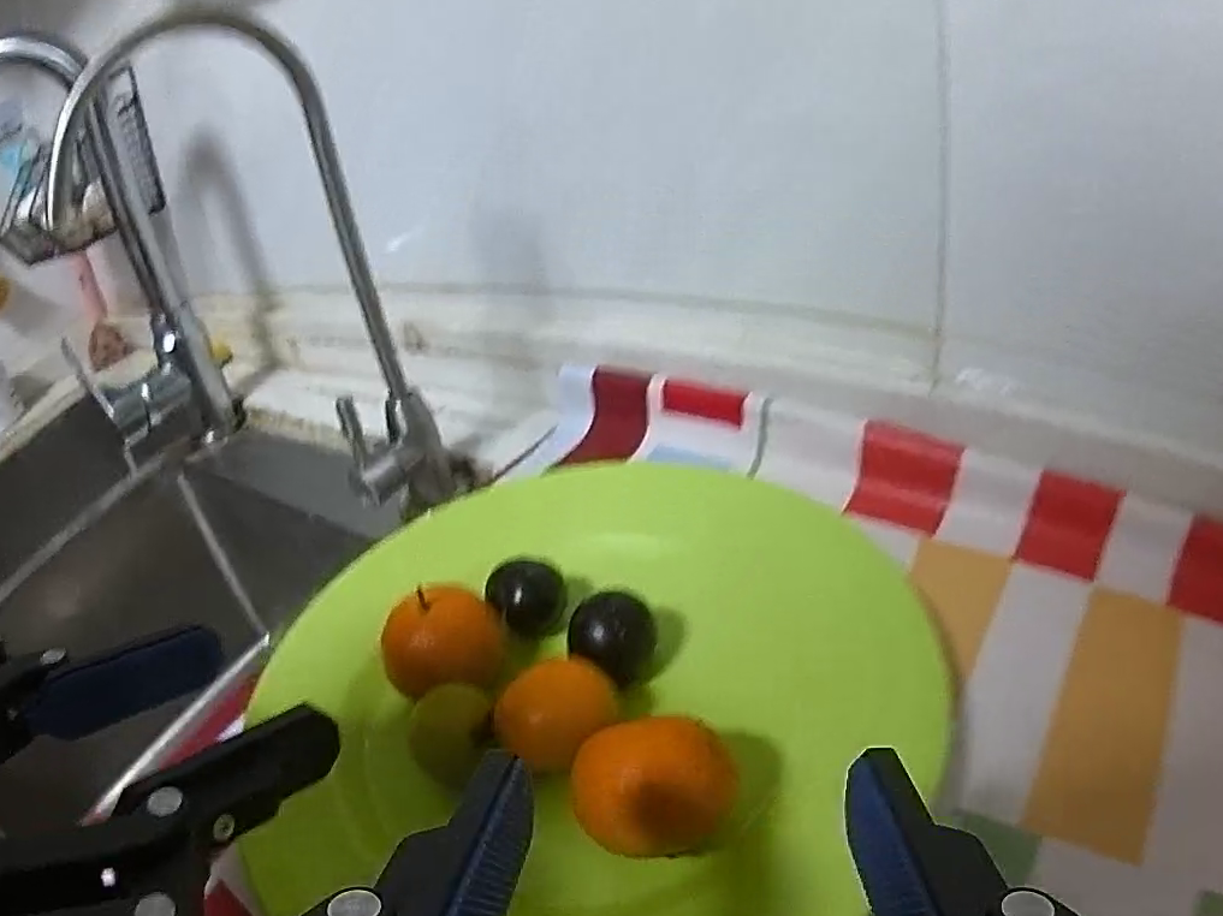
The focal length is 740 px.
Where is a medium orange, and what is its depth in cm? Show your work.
Position in the image: (654, 789)
Edges: (571, 786), (737, 786)
Size in pixels = 737 - 571 = 166 px
Physical size: about 4.0 cm
Depth = focal length * physical size / size in pixels = 740 * 4.0 / 166 = 17.8 cm
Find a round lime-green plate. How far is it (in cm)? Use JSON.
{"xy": [795, 637], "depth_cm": 22.8}
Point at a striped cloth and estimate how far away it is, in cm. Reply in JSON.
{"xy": [1169, 680], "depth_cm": 20.6}
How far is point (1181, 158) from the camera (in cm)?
17.6
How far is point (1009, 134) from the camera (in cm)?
20.5
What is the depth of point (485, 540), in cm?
27.8
